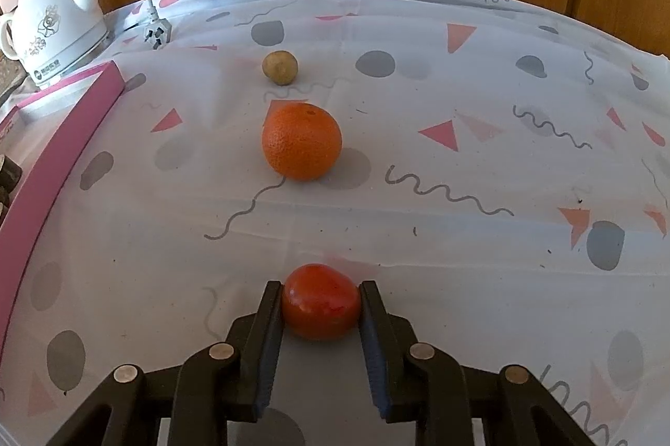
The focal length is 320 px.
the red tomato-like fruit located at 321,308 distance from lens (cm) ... 10
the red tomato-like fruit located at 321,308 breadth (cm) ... 3
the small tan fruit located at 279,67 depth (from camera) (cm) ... 21
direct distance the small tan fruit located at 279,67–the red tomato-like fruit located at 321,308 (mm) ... 170
